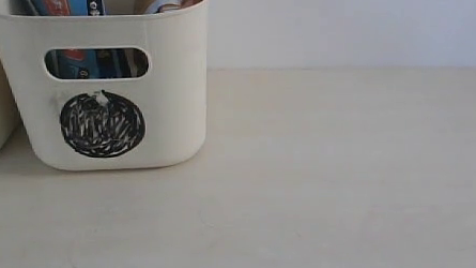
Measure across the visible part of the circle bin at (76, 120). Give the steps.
Real span ~ 15.8 cm
Edge pixels: (4, 66), (205, 70)
Apparent span = sqrt((205 - 4)**2 + (70 - 66)**2) = 201 px
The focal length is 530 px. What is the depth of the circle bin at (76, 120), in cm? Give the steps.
Depth = focal length * real span / apparent span = 530 * 15.8 / 201 = 41.7 cm
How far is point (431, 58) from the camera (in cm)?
66.9
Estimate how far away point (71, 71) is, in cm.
44.0
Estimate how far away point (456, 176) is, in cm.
48.2
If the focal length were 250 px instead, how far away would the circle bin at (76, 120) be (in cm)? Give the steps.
Depth = focal length * real span / apparent span = 250 * 15.8 / 201 = 19.7 cm
